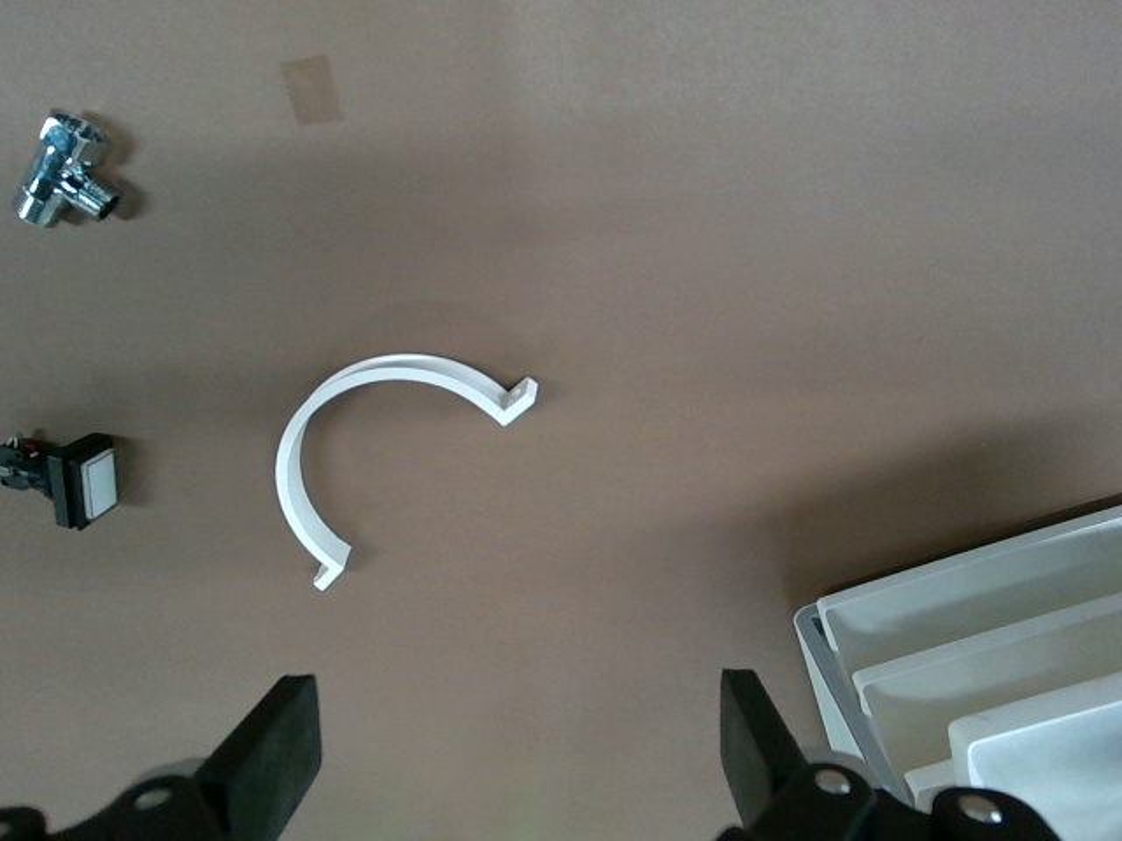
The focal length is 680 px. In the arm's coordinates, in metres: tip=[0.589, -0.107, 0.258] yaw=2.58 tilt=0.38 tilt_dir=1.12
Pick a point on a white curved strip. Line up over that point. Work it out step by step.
White curved strip: pixel (458, 377)
Going straight down, the gripper lands at: (526, 334)
Error right in the image ≈ -0.040 m
Error up in the image ≈ -0.019 m
Image right, in the arm's axes = (cos(yaw), sin(yaw)) = (cos(2.58), sin(2.58)) = (-0.846, 0.533)
Image up, in the arm's axes = (-sin(yaw), cos(yaw)) = (-0.533, -0.846)
Move = error right × image right + error up × image up = -0.040 × (-0.846, 0.533) + (-0.019) × (-0.533, -0.846) = (0.044, -0.005) m
Goal = tip + move = (0.589, -0.107) + (0.044, -0.005) = (0.633, -0.112) m
Length of the move = √(0.044² + (-0.005)²) = 0.044 m
Lined up before moving (within 0.02 m)? 0.044 ≥ 0.02, so no
